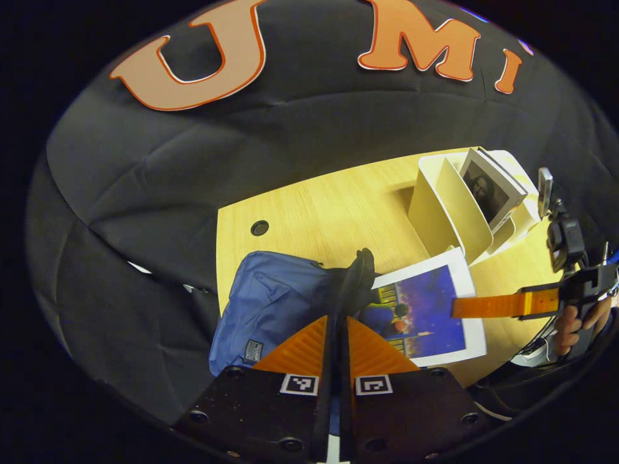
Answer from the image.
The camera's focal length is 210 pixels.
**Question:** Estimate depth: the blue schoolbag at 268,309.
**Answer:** about 34.6 cm

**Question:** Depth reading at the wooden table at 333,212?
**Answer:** about 59.0 cm

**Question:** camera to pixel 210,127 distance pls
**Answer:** about 36.6 cm

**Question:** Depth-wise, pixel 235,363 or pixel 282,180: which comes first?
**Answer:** pixel 235,363

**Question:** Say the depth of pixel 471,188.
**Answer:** about 36.9 cm

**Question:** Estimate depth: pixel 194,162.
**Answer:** about 43.2 cm

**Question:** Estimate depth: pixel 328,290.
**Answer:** about 36.2 cm

